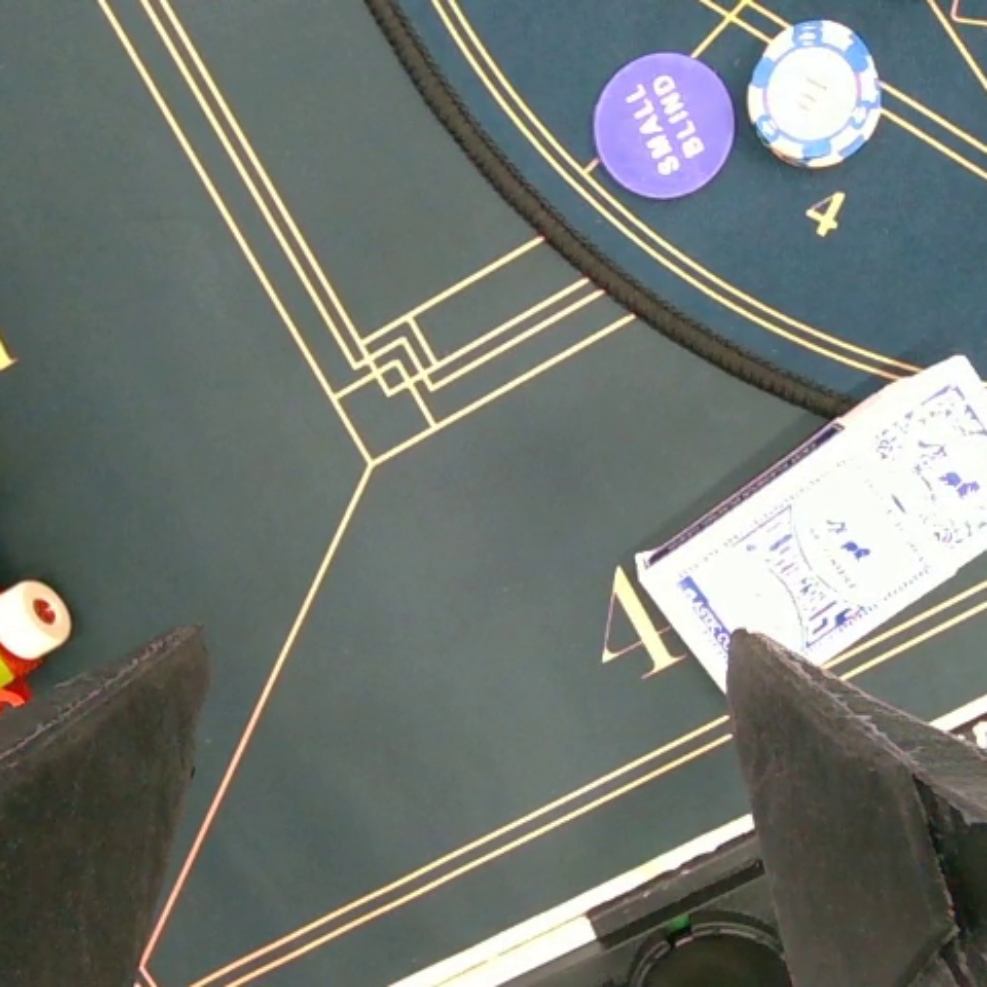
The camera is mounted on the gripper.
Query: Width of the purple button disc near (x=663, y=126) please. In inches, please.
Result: approximately 1.8 inches
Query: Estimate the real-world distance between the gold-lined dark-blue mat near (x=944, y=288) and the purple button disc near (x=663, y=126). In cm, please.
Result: approximately 11.3 centimetres
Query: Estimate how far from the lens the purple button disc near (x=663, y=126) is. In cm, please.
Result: approximately 29.9 centimetres
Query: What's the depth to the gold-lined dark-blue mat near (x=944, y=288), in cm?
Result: approximately 30.7 centimetres
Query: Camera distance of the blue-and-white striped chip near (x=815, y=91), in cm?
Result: approximately 28.2 centimetres
